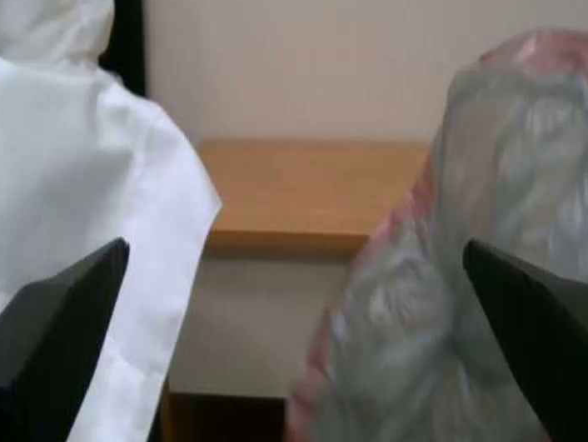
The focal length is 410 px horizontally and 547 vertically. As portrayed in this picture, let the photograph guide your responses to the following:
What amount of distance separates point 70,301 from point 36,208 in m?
0.08

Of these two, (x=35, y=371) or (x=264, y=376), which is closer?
(x=35, y=371)

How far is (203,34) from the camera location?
0.67 metres

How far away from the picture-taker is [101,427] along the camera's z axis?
0.15m

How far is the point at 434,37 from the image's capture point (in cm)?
68.3

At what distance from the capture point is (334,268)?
413 mm

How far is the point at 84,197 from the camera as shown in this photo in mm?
155

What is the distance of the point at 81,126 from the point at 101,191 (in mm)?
21

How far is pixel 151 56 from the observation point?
67.6 cm

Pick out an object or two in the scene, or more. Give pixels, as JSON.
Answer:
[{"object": "bag", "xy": [473, 309]}]

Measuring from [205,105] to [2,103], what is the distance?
57.1cm

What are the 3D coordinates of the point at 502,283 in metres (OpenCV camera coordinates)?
(0.056, 0.013, 0.114)

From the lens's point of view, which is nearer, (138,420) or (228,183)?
(138,420)

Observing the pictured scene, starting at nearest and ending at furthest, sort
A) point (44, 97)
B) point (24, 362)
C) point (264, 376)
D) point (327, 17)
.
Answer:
point (24, 362) < point (44, 97) < point (264, 376) < point (327, 17)

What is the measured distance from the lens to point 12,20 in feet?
1.42

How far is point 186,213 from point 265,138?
56.4 cm

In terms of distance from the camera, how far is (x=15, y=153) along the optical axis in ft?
0.47

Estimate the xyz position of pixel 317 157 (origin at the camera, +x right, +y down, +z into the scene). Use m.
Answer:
(0.034, -0.071, 0.619)
